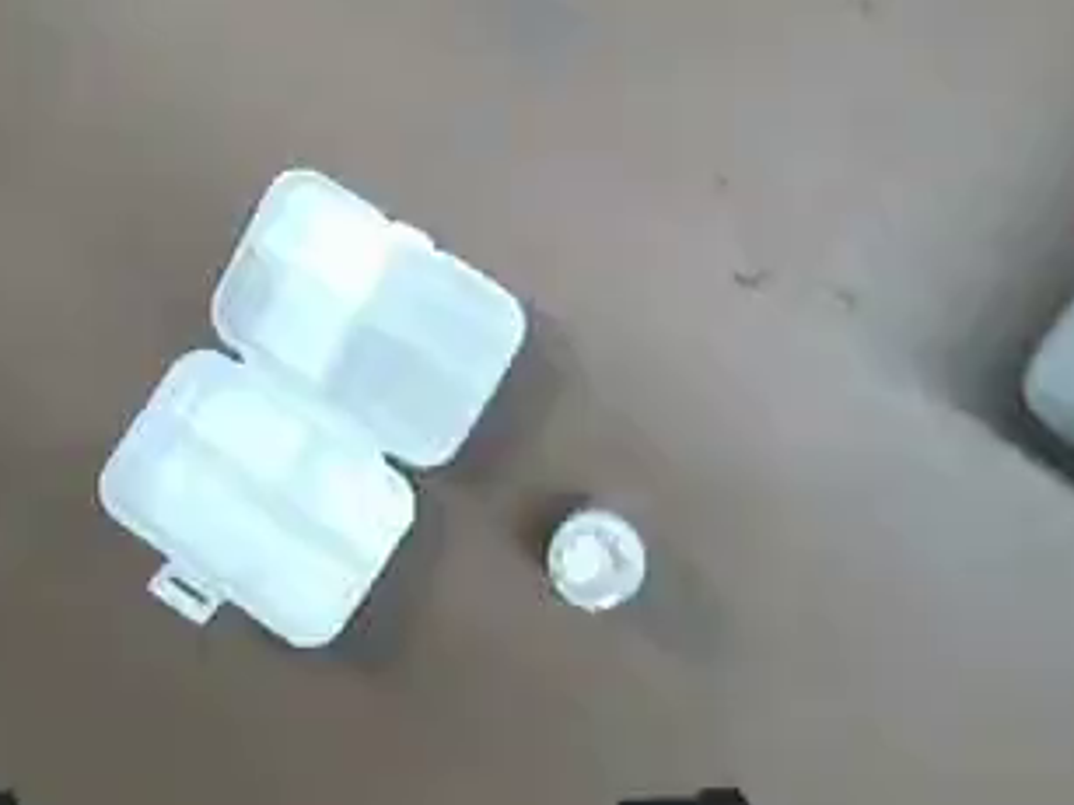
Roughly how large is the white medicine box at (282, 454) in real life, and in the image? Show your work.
Physical span ≈ 16.4 cm
Endpoints: (186, 617), (416, 232)
Span in the image = sqrt((416 - 186)^2 + (617 - 232)^2) = 448 px
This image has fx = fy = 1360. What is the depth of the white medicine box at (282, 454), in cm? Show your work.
Depth = focal length * physical span / span in the image = 1360 * 16.4 / 448 = 49.8 cm
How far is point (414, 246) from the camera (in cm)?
48.8
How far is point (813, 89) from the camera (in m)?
0.482
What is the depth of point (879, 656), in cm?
48.6
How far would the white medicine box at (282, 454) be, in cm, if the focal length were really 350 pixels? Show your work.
Depth = focal length * physical span / span in the image = 350 * 16.4 / 448 = 12.8 cm
